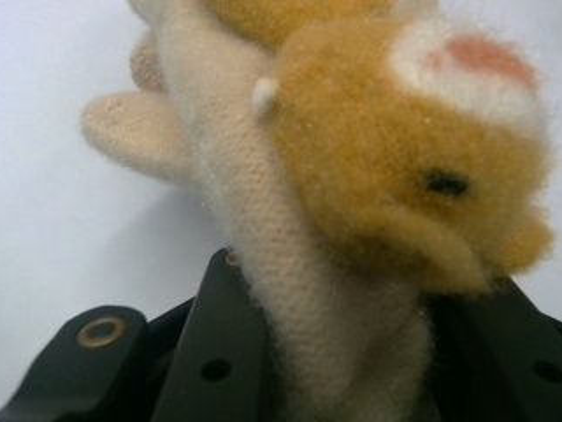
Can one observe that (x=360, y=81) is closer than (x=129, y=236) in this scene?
Yes

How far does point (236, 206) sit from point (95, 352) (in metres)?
0.03

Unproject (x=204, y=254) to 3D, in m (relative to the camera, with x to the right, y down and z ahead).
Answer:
(-0.029, 0.017, 0.149)

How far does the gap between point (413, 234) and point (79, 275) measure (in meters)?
0.13

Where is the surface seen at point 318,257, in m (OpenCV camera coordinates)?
(0.007, 0.008, 0.065)

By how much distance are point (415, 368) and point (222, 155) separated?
53 mm

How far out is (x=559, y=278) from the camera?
142 millimetres

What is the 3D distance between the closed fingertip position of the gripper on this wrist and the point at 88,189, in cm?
10.2

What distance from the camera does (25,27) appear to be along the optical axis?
0.590 ft

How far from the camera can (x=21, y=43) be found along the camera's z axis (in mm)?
178

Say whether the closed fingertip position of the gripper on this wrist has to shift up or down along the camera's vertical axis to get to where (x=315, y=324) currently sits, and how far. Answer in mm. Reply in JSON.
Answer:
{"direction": "down", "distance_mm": 24}

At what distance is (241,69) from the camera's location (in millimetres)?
76

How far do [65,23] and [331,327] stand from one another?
0.19 m

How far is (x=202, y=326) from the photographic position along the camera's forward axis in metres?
0.06

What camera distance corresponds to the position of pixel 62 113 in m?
0.17

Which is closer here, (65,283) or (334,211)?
(334,211)

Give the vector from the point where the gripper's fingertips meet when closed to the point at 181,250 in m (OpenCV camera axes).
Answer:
(-0.050, 0.020, 0.043)

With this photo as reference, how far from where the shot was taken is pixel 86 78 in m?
0.17

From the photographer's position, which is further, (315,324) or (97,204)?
(97,204)

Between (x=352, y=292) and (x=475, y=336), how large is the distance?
21 mm

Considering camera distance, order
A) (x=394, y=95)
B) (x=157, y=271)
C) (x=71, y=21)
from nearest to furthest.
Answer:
(x=394, y=95), (x=157, y=271), (x=71, y=21)

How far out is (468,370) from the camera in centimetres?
6.0

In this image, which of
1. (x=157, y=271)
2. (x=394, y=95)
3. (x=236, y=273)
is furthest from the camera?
(x=157, y=271)

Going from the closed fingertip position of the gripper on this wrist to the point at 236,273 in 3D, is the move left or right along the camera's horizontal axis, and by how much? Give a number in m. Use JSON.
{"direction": "left", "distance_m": 0.021}

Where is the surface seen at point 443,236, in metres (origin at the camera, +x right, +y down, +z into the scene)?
(0.027, 0.004, 0.061)

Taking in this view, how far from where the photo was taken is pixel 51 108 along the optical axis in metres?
0.17
